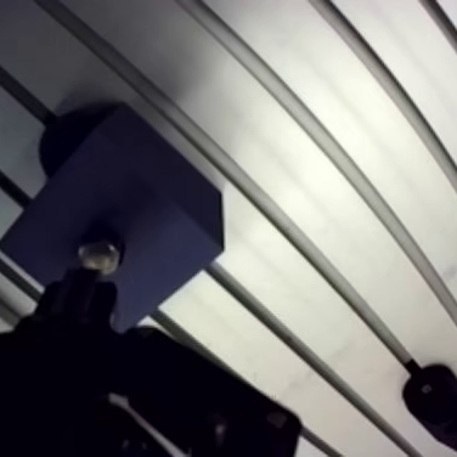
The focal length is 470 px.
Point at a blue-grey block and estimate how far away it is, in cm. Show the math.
Pixel: (125, 186)
Opposite edges: (57, 171), (184, 283)
Size in the image = √((184 − 57)² + (283 − 171)²) = 169 px
Actual size ≈ 7.3 cm
Distance from the camera = focal length × actual size ÷ size in the image = 470 × 7.3 ÷ 169 = 20.3 cm
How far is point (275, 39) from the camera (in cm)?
21.9
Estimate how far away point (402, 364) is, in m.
0.306
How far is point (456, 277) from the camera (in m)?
0.266
